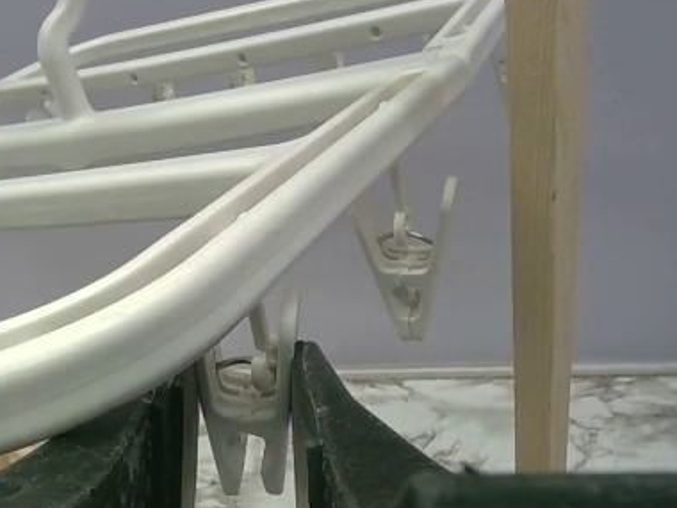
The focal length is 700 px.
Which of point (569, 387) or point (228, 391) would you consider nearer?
point (228, 391)

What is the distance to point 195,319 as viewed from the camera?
108mm

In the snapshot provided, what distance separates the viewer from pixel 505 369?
2.478 ft

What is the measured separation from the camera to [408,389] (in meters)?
0.754

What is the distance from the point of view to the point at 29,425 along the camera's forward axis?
94 mm

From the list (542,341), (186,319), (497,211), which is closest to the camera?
(186,319)

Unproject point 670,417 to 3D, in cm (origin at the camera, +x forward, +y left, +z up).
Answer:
(67.6, -30.8, -15.3)

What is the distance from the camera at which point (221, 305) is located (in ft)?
0.370

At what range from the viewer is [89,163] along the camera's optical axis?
28.4 centimetres

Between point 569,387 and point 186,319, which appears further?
point 569,387

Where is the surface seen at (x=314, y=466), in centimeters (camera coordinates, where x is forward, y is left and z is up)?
(7.9, 0.3, -2.4)

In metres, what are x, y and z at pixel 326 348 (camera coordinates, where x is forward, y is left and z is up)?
(0.784, 0.014, -0.106)

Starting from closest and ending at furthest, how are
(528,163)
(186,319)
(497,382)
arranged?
(186,319)
(528,163)
(497,382)

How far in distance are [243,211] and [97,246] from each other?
0.661 m

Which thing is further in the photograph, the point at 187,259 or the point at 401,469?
the point at 187,259

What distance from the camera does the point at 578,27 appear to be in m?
0.170

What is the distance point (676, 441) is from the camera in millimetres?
654

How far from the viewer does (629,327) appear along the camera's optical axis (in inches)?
28.27

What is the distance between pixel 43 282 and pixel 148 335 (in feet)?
2.472

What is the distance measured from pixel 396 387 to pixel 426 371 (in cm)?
3.9

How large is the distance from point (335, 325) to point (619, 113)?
34.7cm

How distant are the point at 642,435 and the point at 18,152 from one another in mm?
597

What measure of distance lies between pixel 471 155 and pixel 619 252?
0.559 ft
